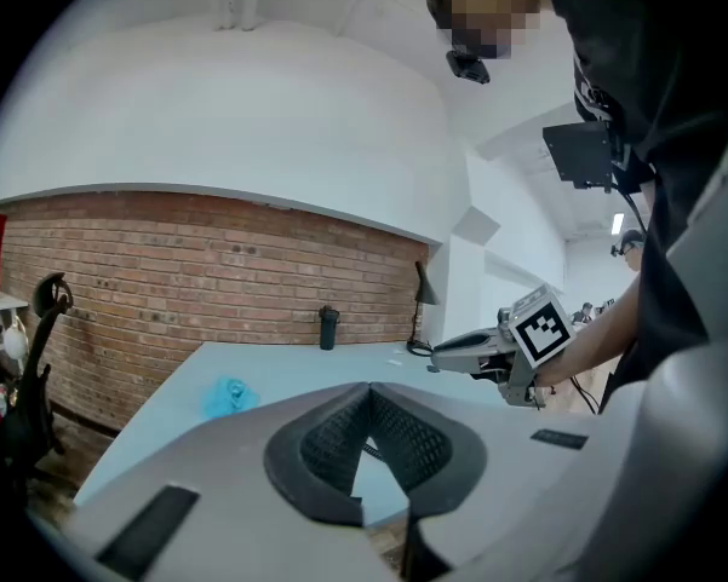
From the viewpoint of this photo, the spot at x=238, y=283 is 743 mm away.
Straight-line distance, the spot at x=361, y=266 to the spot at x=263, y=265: 508 mm.
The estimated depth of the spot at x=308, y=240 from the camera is 879 mm.
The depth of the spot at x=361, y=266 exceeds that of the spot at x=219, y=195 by 381 mm.
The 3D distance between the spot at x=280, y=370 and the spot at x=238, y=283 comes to 450 mm.
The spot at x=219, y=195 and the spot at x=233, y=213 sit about 104 mm from each other.
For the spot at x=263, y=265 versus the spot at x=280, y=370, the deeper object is the spot at x=263, y=265.
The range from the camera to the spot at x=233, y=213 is 711 mm.
